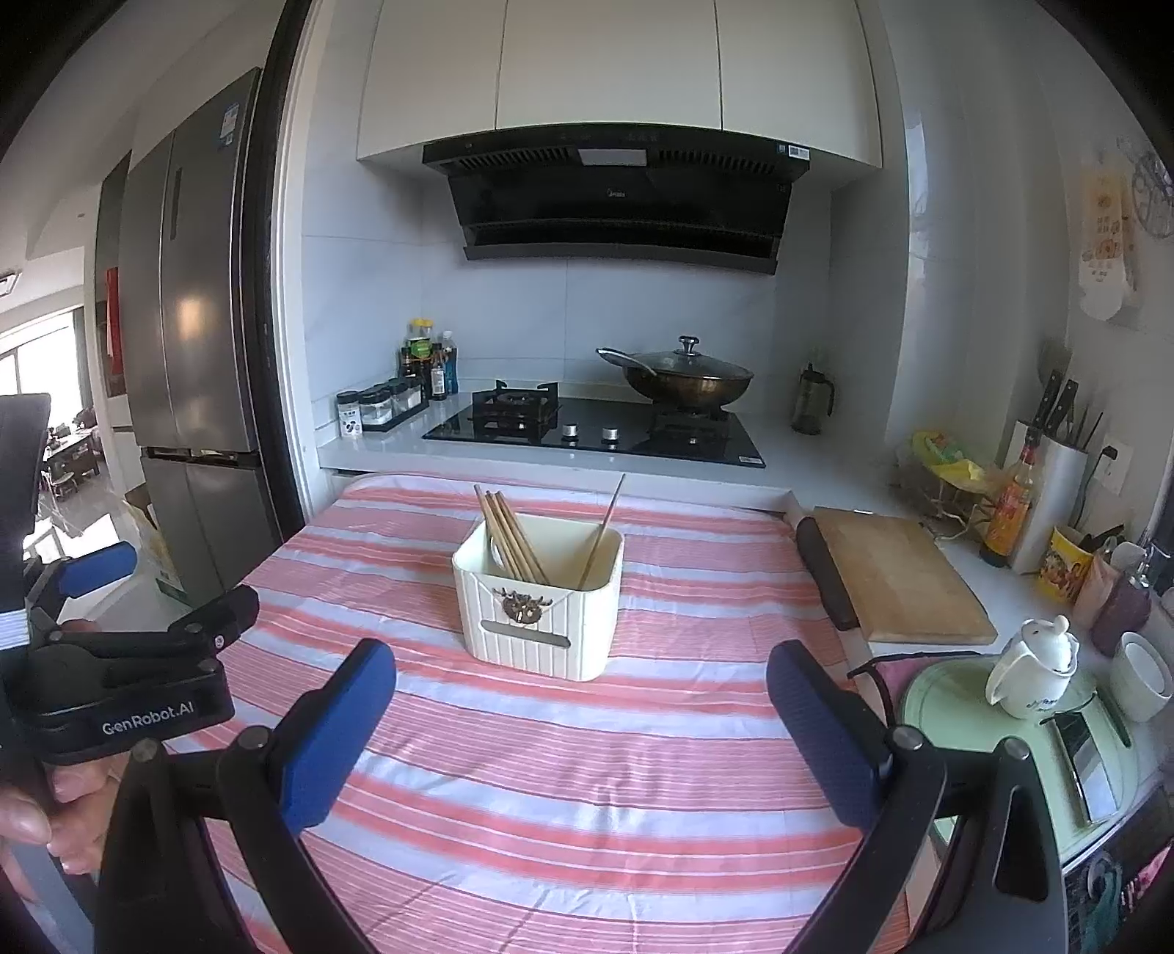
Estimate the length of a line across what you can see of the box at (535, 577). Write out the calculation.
Physical span: about 17.8 cm
Edges: (525, 670), (543, 517)
Span in the image = sqrt((543 - 525)^2 + (670 - 517)^2) = 154 px
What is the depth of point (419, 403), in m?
1.224
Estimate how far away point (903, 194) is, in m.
0.576
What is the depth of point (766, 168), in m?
0.754
